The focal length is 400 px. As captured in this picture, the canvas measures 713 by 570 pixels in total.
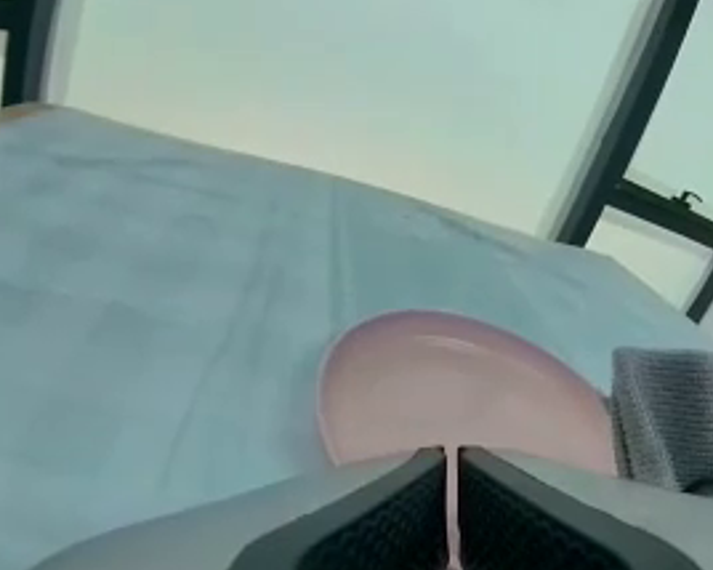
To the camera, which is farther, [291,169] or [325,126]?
[325,126]

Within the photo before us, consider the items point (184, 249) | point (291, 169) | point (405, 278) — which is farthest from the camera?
point (291, 169)

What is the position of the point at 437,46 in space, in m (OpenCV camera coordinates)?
(0.187, -0.612, 0.909)

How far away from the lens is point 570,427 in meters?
0.306

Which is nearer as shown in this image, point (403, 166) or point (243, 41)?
point (243, 41)

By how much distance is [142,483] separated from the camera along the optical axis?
199mm

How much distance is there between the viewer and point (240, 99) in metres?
0.973

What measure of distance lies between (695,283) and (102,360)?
1.904 m

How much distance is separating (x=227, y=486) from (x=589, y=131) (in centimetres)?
124.4

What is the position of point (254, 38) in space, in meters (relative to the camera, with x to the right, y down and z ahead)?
(-0.276, -0.595, 0.900)

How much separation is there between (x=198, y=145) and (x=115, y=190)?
28.0 cm

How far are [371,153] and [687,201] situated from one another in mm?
1162

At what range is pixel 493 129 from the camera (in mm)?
1015

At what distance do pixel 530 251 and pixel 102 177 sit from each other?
708 millimetres

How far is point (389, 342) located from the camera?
33.6 cm

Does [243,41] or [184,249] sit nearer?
[184,249]

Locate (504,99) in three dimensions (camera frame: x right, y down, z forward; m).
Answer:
(0.390, -0.510, 0.974)

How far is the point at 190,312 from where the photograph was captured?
1.073ft

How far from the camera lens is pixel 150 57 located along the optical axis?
0.915 meters

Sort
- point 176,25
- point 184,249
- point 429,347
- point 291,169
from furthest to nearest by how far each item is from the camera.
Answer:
1. point 176,25
2. point 291,169
3. point 184,249
4. point 429,347

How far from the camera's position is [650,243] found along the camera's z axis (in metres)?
1.200

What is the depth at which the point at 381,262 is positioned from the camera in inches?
20.00

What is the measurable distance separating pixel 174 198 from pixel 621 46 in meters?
1.215
